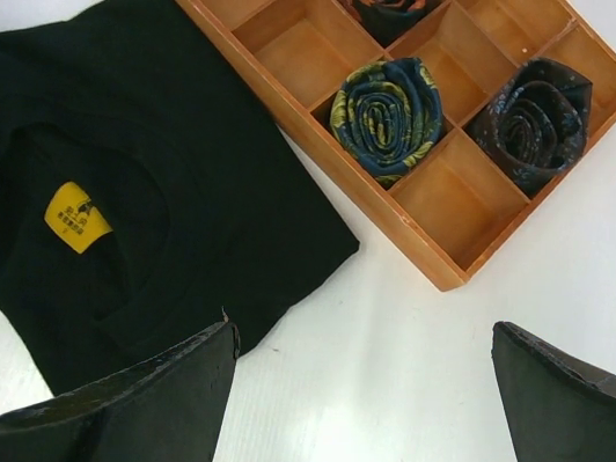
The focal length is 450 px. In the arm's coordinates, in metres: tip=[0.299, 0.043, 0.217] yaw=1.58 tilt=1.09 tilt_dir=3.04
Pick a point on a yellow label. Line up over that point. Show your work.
Yellow label: at (74, 219)
Spot straight below the gripper: (310, 351)
Gap right in the picture ≈ -0.158 m
Gap up in the picture ≈ 0.081 m
Picture right, in the arm's axes = (cos(yaw), sin(yaw)) = (cos(1.58), sin(1.58)) = (-0.009, 1.000)
Picture up, in the arm's axes = (-sin(yaw), cos(yaw)) = (-1.000, -0.009)
Move = gap right × picture right + gap up × picture up = -0.158 × (-0.009, 1.000) + 0.081 × (-1.000, -0.009) = (-0.080, -0.159) m
New position = tip + move = (0.299, 0.043) + (-0.080, -0.159) = (0.219, -0.116) m
Distance to move = √((-0.080)² + (-0.159)²) = 0.178 m
Lined up already (within 0.02 m)? 0.178 ≥ 0.02, so no
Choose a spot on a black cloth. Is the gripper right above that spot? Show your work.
Black cloth: at (121, 103)
Spot straight below the gripper: (310, 351)
Gap right in the picture ≈ -0.143 m
Gap up in the picture ≈ 0.174 m
Picture right, in the arm's axes = (cos(yaw), sin(yaw)) = (cos(1.58), sin(1.58)) = (-0.009, 1.000)
Picture up, in the arm's axes = (-sin(yaw), cos(yaw)) = (-1.000, -0.009)
Move = gap right × picture right + gap up × picture up = -0.143 × (-0.009, 1.000) + 0.174 × (-1.000, -0.009) = (-0.173, -0.145) m
New position = tip + move = (0.299, 0.043) + (-0.173, -0.145) = (0.126, -0.102) m
Distance to move = √((-0.173)² + (-0.145)²) = 0.226 m
Lined up (within 0.02 m)? 0.226 ≥ 0.02, so no
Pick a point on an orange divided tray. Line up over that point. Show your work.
Orange divided tray: at (451, 213)
Spot straight below the gripper: (310, 351)
Gap right in the picture ≈ 0.117 m
Gap up in the picture ≈ 0.118 m
Picture right, in the arm's axes = (cos(yaw), sin(yaw)) = (cos(1.58), sin(1.58)) = (-0.009, 1.000)
Picture up, in the arm's axes = (-sin(yaw), cos(yaw)) = (-1.000, -0.009)
Move = gap right × picture right + gap up × picture up = 0.117 × (-0.009, 1.000) + 0.118 × (-1.000, -0.009) = (-0.119, 0.116) m
New position = tip + move = (0.299, 0.043) + (-0.119, 0.116) = (0.180, 0.159) m
Distance to move = √((-0.119)² + 0.116²) = 0.166 m
Lined up already (within 0.02 m)? 0.166 ≥ 0.02, so no
